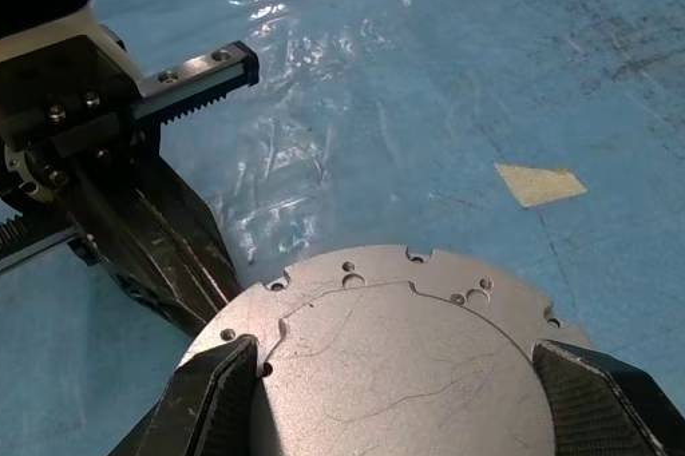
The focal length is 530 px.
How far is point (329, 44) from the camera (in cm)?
30.4
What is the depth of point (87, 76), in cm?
14.2
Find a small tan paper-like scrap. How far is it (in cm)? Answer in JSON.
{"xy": [535, 186], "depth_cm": 20.5}
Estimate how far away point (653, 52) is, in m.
0.238
